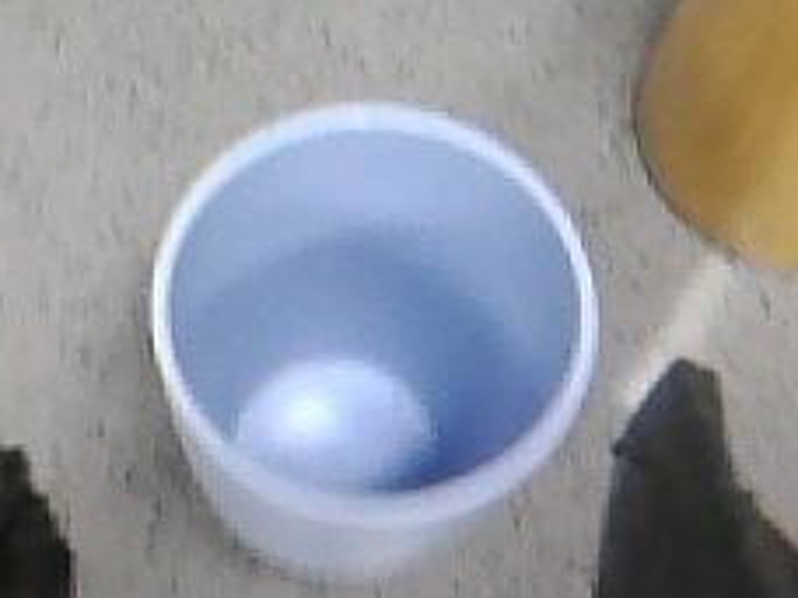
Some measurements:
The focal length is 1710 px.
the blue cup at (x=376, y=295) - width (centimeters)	7.8
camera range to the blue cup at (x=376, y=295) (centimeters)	37.0
